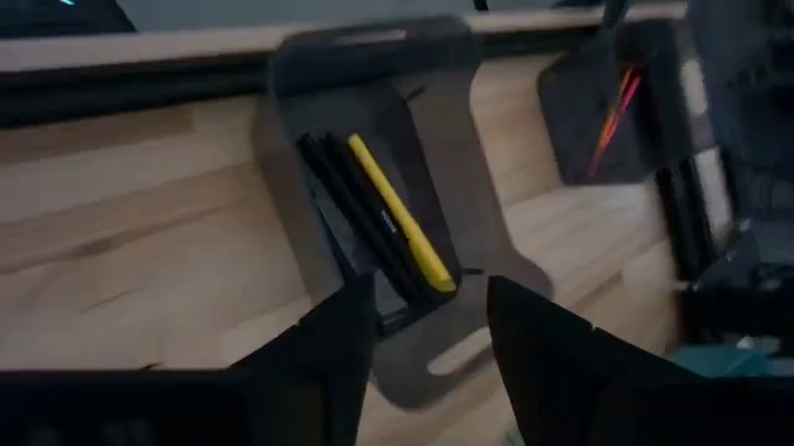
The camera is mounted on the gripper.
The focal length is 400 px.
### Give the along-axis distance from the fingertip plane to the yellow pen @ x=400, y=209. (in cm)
18.2 cm.

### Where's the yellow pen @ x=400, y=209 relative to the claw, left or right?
Left.

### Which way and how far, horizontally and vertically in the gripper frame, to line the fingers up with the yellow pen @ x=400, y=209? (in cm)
Left: 1.0 cm, then down: 3.3 cm.

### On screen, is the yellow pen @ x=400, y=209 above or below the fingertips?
Above.

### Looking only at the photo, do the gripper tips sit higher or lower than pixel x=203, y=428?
Higher.

